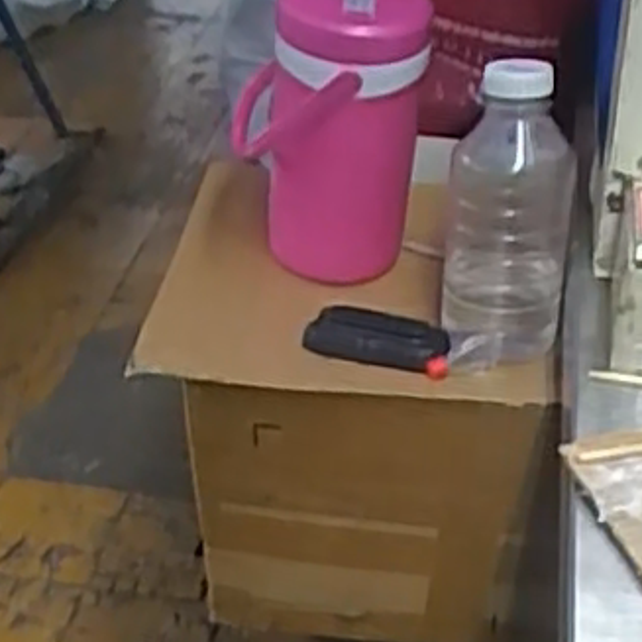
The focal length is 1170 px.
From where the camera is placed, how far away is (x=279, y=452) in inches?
36.85

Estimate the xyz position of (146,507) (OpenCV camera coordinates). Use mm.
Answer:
(-273, 292, 1819)

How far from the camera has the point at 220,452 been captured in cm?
95.0

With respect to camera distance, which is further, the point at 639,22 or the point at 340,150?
the point at 340,150

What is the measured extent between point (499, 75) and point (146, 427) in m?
1.23

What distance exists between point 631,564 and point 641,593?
0.064 ft

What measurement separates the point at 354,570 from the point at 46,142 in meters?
2.07

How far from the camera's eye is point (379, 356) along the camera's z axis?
90.0cm

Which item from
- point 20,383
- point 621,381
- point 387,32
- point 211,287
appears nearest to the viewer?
point 621,381

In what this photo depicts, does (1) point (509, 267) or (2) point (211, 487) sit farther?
(2) point (211, 487)

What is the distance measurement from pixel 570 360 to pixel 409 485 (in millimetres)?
163

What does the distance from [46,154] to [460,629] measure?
6.487ft

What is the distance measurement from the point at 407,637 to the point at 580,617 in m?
0.48

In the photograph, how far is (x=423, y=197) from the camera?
3.615ft

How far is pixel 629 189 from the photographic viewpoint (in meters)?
0.79

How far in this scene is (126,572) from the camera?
1.72 metres

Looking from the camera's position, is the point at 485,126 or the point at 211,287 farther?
the point at 211,287

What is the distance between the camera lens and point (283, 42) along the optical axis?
0.90m

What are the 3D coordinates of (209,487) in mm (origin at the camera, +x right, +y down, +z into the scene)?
(-94, 140, 974)

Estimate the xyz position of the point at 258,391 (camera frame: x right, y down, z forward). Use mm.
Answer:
(-48, 55, 898)

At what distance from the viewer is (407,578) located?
38.56 inches

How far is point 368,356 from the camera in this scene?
903 millimetres

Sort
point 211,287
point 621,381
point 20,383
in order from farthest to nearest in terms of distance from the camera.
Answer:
point 20,383 > point 211,287 > point 621,381
